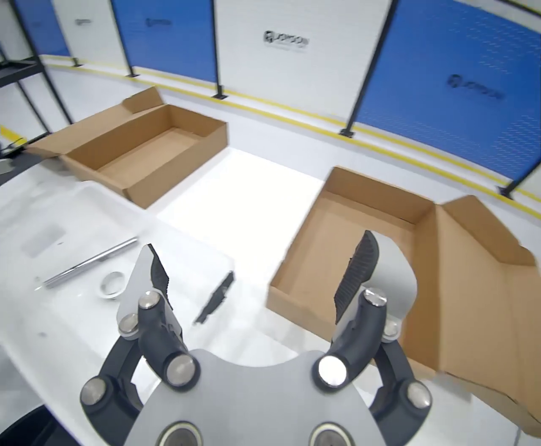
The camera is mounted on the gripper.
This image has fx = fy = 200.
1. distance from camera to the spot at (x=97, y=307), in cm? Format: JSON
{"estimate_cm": 29.1}
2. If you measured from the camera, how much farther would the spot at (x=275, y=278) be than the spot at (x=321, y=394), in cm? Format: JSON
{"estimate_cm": 23.5}
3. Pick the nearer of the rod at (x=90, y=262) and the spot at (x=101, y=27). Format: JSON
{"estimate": "rod at (x=90, y=262)"}
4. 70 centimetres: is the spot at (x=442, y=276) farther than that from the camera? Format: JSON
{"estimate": false}
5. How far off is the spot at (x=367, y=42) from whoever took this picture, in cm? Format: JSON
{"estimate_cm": 147.7}
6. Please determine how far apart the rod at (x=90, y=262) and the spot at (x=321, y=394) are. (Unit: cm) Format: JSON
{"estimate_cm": 40.1}
